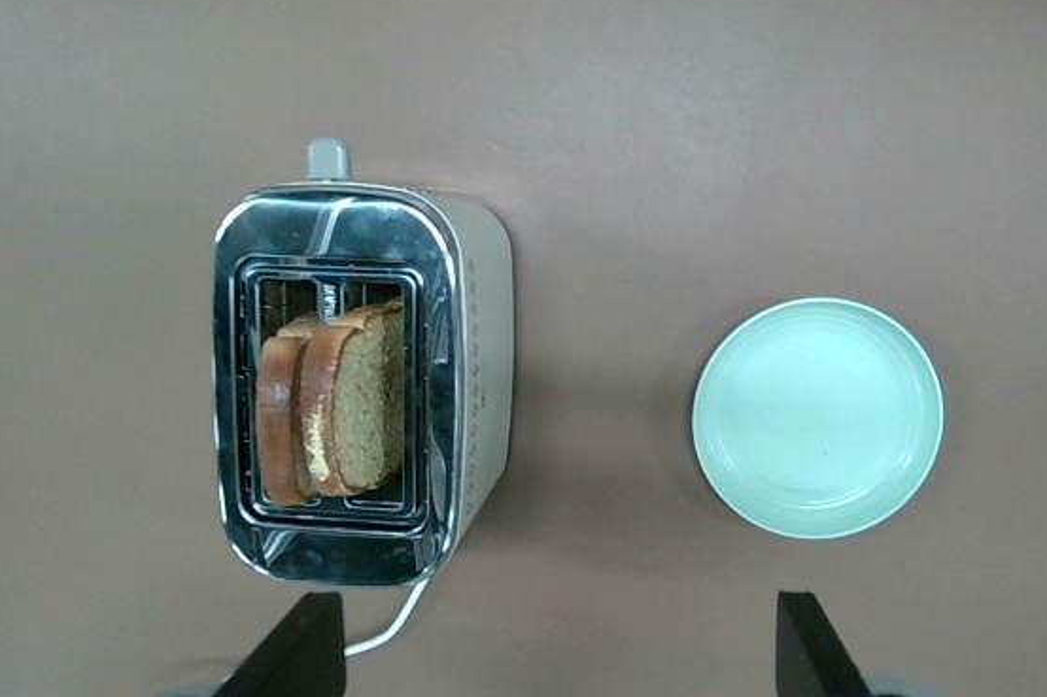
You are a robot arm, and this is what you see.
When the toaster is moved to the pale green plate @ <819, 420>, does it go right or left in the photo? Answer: Right
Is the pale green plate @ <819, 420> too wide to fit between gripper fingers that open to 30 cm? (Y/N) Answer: N
